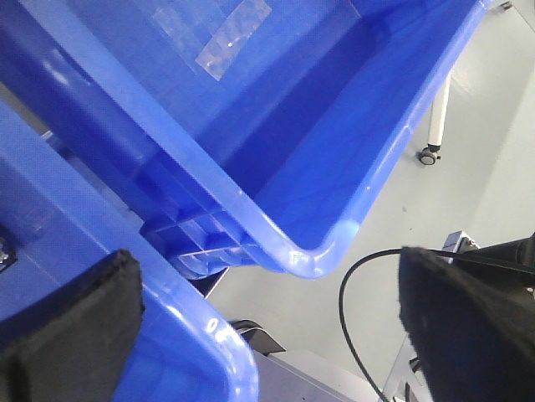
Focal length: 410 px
Along where the gripper points, the separation between its tips and the blue crate at (249, 125) is 31.7 centimeters.
The lateral offset of the blue crate at (249, 125) from the gripper fingertips is 1.4 centimeters to the left.
